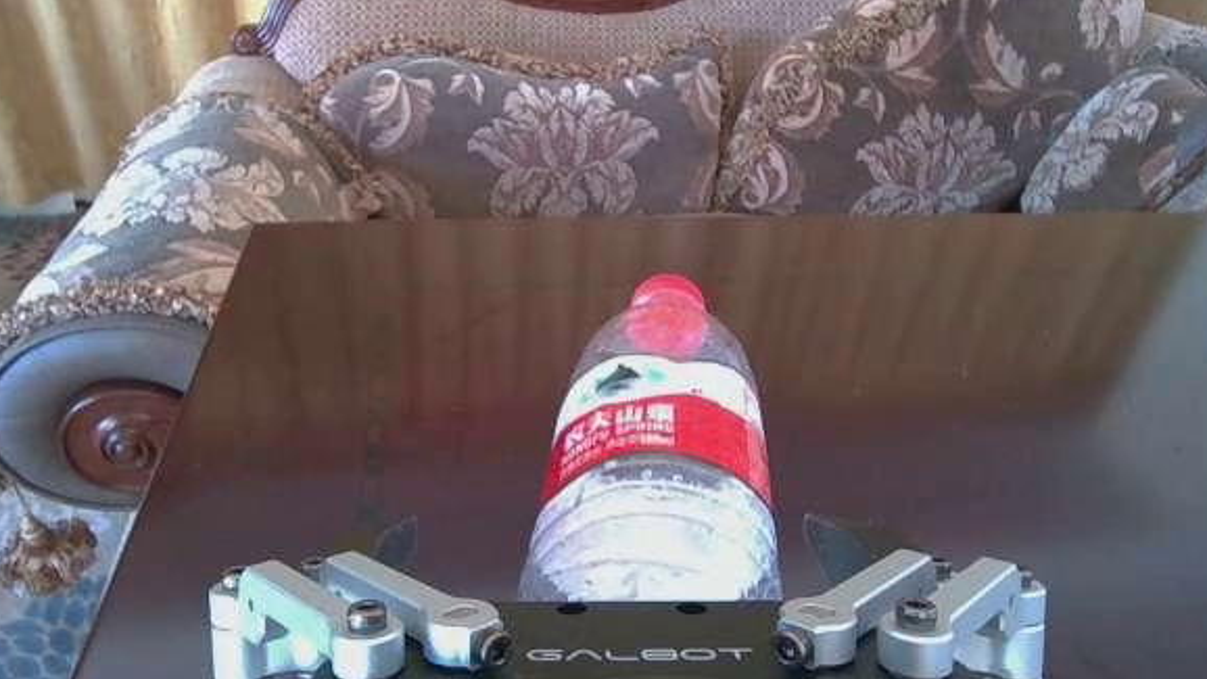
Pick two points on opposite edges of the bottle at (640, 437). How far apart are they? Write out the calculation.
True size ≈ 6.0 cm
Edges: (556, 437), (763, 437)
Apparent size = 763 − 556 = 207 px
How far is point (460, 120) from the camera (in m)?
1.288
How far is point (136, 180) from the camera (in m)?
0.994
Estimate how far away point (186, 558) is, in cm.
26.1
